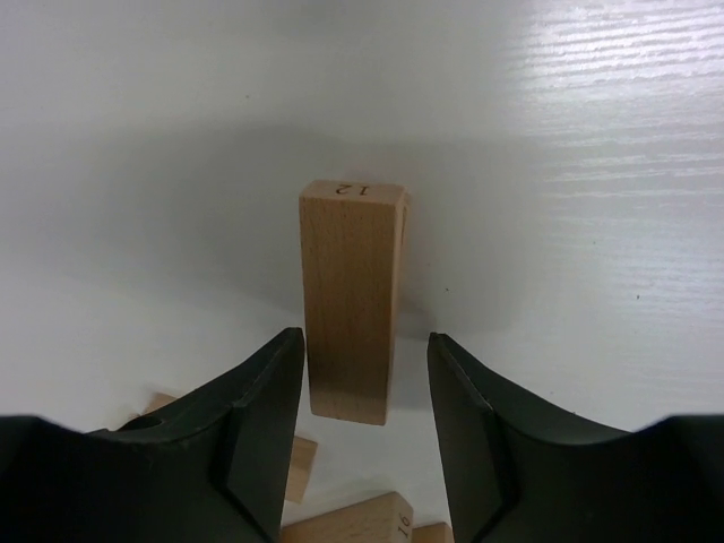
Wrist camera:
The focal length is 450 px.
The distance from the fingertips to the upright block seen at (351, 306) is 1.2 in.
